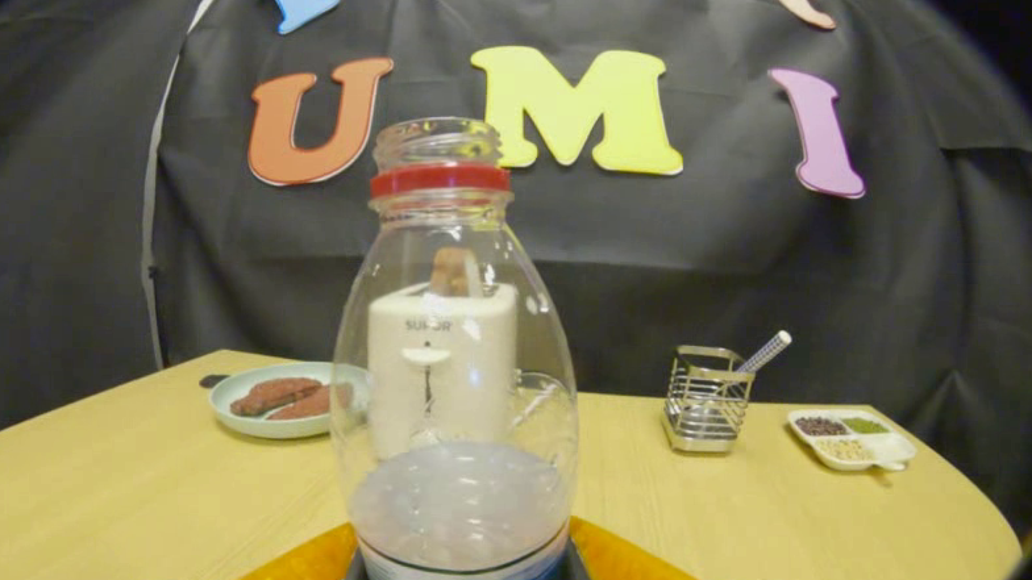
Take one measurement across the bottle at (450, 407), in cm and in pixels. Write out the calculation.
Actual span ~ 5.8 cm
Edge pixels: (332, 407), (575, 407)
Span in the image = 575 - 332 = 243 px
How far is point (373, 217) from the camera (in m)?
0.667
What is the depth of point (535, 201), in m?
0.596
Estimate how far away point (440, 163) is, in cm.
9.0
